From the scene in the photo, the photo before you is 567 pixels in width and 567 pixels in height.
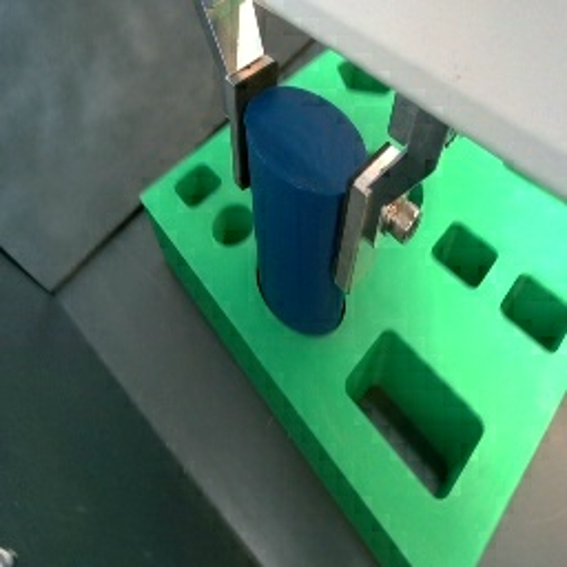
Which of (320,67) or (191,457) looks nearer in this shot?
(191,457)

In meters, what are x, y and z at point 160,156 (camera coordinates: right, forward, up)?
(-0.102, 0.303, 0.085)

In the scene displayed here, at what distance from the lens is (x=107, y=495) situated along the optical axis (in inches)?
5.21

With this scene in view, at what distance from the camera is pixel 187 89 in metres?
0.32

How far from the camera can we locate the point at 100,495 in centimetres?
12.9

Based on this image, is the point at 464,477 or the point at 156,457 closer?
the point at 464,477

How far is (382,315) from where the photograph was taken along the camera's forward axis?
0.583ft

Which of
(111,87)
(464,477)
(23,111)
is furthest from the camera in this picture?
(111,87)

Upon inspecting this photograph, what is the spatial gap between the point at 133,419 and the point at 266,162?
14.4cm

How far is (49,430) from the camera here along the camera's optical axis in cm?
13.7

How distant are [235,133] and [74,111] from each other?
194 mm

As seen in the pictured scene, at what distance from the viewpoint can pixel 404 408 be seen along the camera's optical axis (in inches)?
7.76

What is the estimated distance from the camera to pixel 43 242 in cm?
25.6

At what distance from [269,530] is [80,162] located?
24.3 centimetres

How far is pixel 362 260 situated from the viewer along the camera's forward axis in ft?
0.42

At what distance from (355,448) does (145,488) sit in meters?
0.10

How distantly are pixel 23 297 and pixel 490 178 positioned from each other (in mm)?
297

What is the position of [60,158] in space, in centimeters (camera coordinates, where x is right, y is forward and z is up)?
(-16.5, 26.3, 7.3)

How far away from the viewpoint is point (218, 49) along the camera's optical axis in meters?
0.13

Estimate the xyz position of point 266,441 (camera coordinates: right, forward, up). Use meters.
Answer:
(-0.006, 0.200, -0.067)

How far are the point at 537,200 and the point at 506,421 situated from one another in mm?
109

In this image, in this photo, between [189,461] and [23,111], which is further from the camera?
[23,111]

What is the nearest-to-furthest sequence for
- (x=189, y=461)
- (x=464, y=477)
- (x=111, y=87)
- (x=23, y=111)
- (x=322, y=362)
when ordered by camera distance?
(x=464, y=477) → (x=322, y=362) → (x=189, y=461) → (x=23, y=111) → (x=111, y=87)
